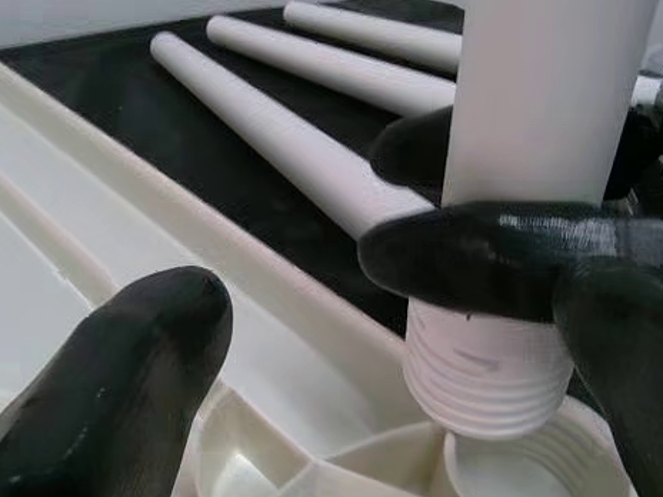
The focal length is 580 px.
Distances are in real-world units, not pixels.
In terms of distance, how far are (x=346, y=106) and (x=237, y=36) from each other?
0.379ft

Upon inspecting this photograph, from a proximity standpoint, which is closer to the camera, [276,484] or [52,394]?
[52,394]

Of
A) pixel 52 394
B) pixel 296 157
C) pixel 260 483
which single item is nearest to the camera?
pixel 52 394

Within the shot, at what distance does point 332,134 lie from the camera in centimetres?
36.7

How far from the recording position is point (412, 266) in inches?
4.78

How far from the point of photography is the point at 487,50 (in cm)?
11.3

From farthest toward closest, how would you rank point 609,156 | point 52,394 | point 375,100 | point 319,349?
point 375,100 > point 319,349 > point 609,156 > point 52,394

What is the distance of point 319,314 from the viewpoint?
197 mm

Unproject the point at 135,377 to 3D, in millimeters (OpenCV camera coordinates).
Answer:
(-22, 15, 67)

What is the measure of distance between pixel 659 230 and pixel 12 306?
0.688 feet

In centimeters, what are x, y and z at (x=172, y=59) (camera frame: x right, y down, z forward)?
(-11.1, -13.3, 40.8)

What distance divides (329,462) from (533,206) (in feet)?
0.284

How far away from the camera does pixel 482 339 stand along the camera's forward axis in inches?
5.06

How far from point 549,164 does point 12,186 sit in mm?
232

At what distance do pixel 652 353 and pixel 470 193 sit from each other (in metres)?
0.059

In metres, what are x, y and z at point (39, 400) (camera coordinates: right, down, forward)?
(-0.031, 0.016, 0.061)

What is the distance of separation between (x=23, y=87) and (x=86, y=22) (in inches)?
6.27

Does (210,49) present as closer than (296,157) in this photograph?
No

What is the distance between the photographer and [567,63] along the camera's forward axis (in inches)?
4.16

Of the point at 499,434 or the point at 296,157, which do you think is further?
the point at 296,157

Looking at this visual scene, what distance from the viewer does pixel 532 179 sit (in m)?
0.117

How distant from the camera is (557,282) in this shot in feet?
0.328

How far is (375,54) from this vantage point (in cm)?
48.9
